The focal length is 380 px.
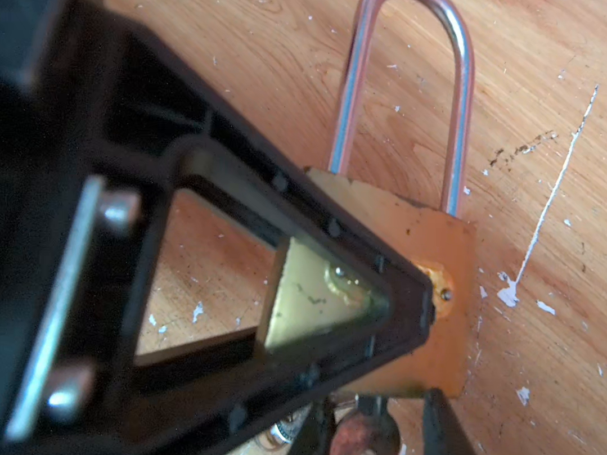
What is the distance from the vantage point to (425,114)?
0.737 ft

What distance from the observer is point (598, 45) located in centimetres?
25.0

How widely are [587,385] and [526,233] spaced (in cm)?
7.6

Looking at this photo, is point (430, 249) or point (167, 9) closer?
point (430, 249)

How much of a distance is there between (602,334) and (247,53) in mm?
253

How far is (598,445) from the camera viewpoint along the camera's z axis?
0.159m

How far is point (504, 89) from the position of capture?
233 mm

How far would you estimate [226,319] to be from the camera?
183mm

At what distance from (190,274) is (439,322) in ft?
0.416

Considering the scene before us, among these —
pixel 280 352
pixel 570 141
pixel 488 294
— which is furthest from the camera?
pixel 570 141

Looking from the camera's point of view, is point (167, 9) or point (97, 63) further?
point (167, 9)

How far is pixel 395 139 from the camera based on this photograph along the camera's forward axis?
0.218 meters

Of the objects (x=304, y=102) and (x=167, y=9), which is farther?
(x=167, y=9)

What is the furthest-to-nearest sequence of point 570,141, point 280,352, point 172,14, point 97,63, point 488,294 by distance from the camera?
point 172,14
point 570,141
point 488,294
point 280,352
point 97,63

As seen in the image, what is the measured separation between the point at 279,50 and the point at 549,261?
202 mm

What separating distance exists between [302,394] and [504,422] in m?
0.140

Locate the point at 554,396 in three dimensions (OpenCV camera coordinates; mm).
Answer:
(119, 76, 167)

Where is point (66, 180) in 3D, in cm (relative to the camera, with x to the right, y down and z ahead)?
(-2.7, -0.6, 5.1)

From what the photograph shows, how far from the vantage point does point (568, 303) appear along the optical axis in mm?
182

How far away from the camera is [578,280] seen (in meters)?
0.186

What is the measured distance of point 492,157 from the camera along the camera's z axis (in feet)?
0.699

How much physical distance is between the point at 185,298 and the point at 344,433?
112 mm

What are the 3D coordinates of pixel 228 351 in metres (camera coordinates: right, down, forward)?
(-0.015, 0.025, 0.092)
